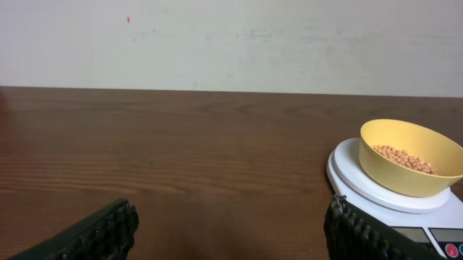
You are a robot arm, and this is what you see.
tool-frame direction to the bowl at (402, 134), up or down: down
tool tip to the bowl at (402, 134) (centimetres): 35
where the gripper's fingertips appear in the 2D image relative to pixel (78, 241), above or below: above
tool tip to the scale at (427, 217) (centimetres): 30
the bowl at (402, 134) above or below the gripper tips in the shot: above
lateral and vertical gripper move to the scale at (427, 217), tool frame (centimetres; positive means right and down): [23, 14]
